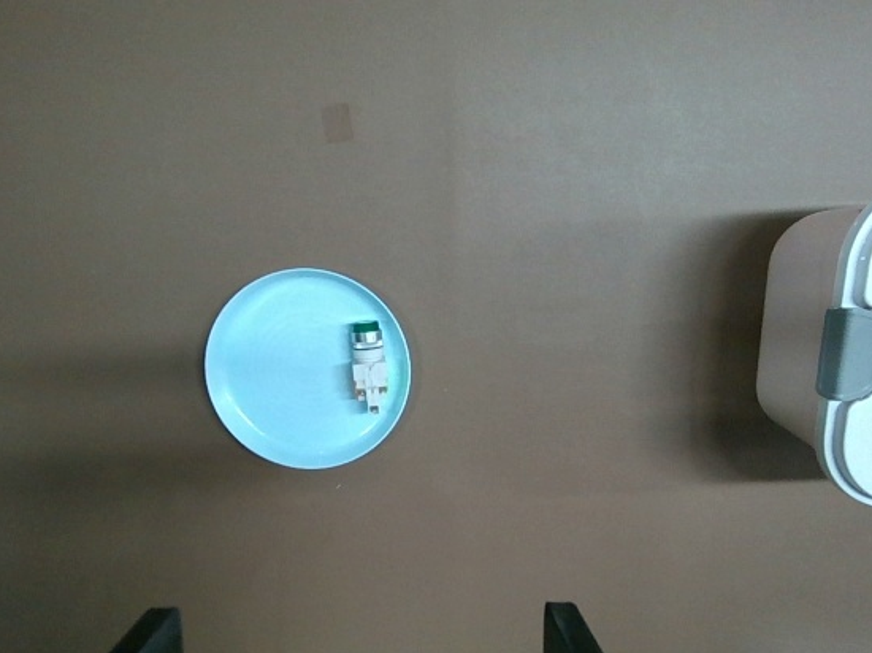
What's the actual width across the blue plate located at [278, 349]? 7.4 inches
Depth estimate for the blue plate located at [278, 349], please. 22.3 inches
